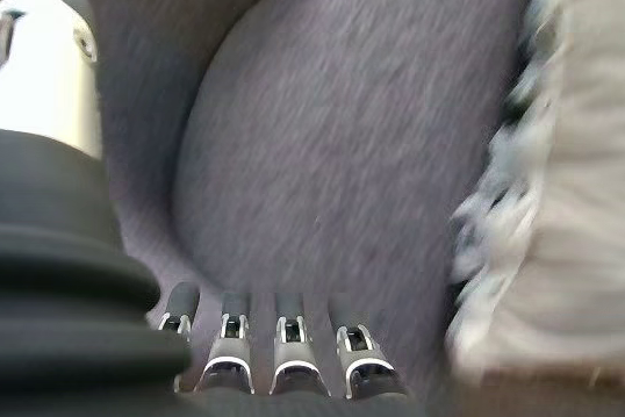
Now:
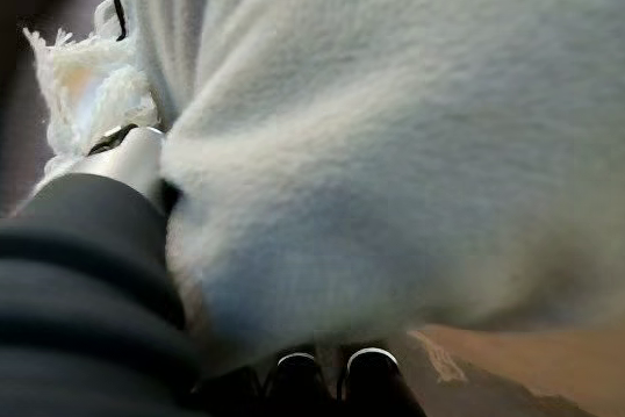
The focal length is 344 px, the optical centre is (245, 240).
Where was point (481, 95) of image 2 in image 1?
out of view
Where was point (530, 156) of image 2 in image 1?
out of view
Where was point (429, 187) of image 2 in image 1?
out of view
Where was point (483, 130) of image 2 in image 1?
out of view
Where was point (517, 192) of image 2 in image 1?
out of view
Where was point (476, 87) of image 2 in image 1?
out of view
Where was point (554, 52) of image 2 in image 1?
out of view
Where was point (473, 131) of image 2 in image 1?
out of view
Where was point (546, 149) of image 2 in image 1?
out of view
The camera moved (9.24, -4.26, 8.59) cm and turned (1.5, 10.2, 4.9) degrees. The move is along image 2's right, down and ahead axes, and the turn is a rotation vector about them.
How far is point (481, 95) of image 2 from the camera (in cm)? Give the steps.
Match in image 1: out of view, so can't triangulate
Depth by eye ≈ 5.3 cm
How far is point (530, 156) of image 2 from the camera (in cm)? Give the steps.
Match in image 1: out of view, so can't triangulate
Depth by eye ≈ 5.4 cm
